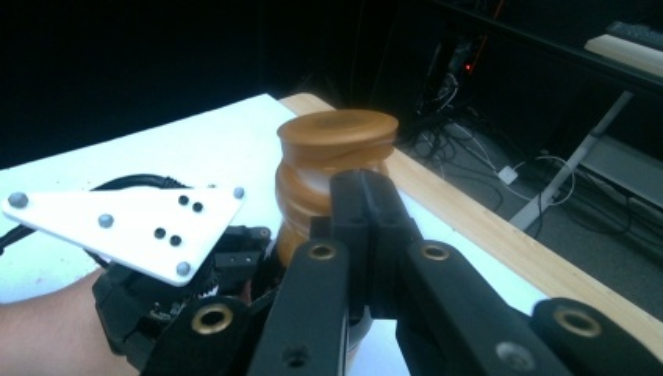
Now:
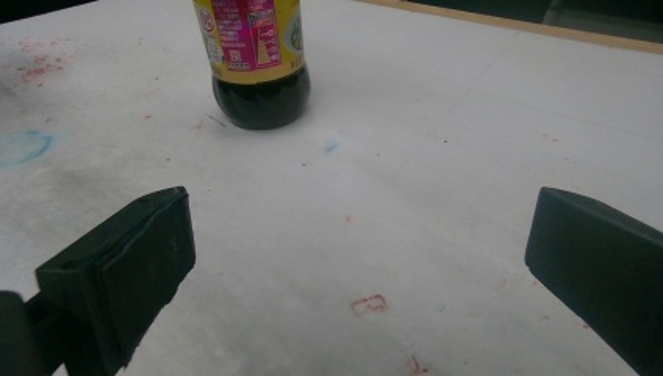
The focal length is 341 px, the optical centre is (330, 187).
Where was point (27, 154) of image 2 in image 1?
out of view
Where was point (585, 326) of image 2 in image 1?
out of view
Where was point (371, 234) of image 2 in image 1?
out of view
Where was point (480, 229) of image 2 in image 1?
out of view
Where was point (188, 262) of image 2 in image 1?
on the gripper
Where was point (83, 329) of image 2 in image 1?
on the gripper
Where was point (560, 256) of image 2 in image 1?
on the gripper
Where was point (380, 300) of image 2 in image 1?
out of view
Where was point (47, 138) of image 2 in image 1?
out of view
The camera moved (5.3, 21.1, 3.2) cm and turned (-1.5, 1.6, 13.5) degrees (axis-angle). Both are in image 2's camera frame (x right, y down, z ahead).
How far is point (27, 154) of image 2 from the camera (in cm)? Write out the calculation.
Match in image 1: out of view, so can't triangulate
Depth ~ 21.6 cm
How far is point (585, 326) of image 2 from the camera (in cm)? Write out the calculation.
Match in image 1: out of view, so can't triangulate
Depth ~ 12.9 cm
